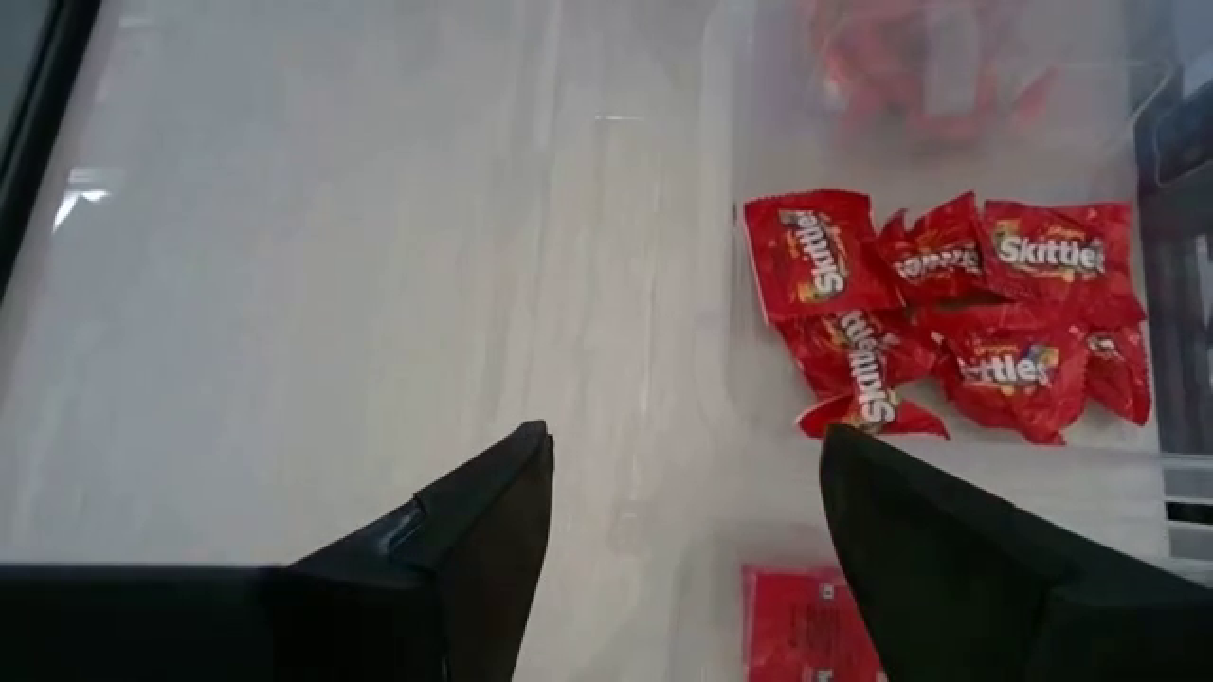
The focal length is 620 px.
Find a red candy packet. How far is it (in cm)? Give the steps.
Location: (819, 273)
Opposite edges: (753, 262), (871, 247)
Size in pixels = √((871 − 753)² + (262 − 247)²) = 119 px
True size ≈ 6.4 cm
Distance = focal length × true size / size in pixels = 620 × 6.4 / 119 = 33.3 cm
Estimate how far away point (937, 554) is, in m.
0.07
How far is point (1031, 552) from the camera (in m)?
0.06
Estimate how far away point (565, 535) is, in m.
0.34
